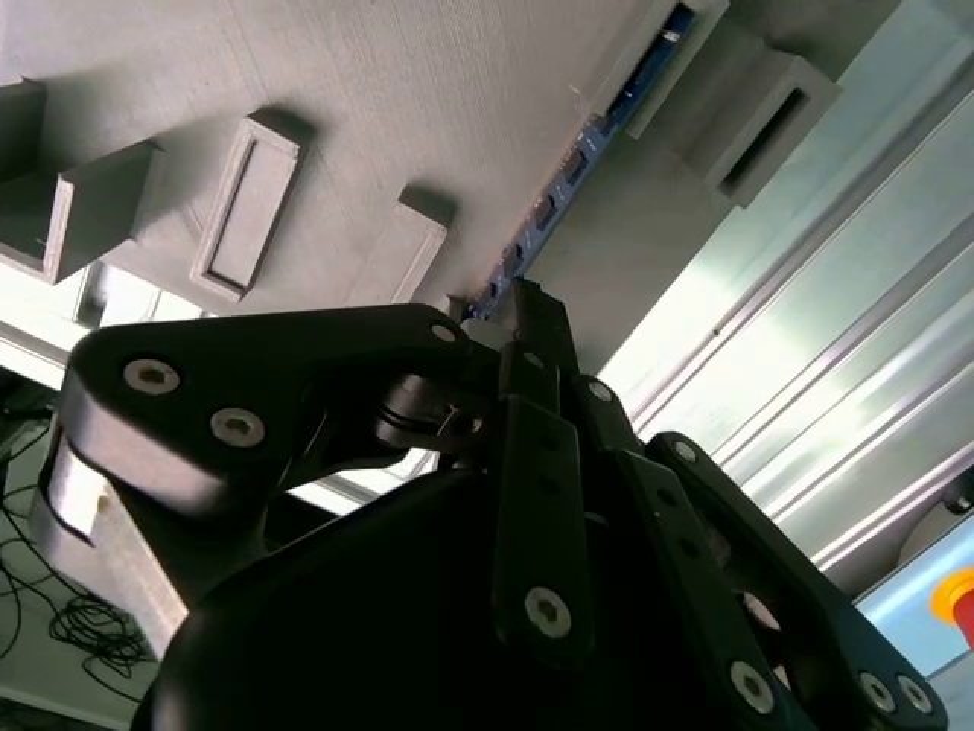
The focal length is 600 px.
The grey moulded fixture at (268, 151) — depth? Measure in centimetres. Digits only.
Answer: 17.0
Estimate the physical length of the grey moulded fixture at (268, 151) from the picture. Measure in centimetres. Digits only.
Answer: 5.9
